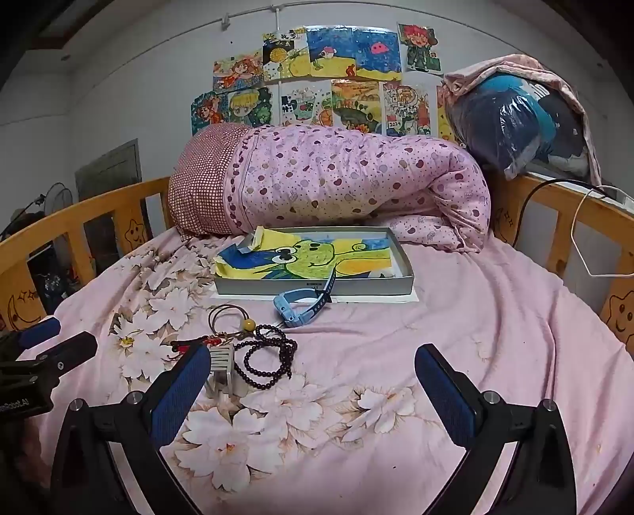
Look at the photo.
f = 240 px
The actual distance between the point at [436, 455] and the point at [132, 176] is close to 193 centimeters.
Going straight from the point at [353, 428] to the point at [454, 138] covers 146 centimeters.
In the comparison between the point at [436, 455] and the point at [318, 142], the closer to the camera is the point at [436, 455].
